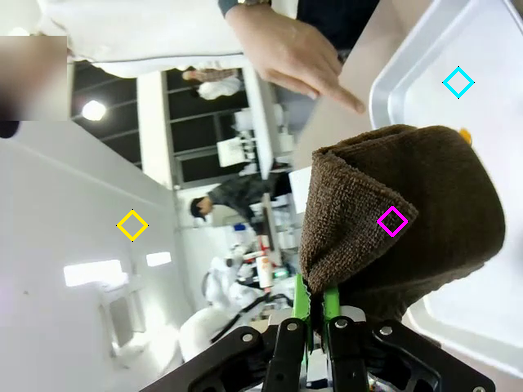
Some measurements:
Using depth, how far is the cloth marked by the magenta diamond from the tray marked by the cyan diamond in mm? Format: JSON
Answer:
{"answer_mm": 243}
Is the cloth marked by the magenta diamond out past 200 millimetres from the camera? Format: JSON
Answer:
{"answer": false}
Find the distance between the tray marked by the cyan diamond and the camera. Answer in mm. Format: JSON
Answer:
{"answer_mm": 241}
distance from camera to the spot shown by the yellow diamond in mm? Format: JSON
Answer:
{"answer_mm": 3775}
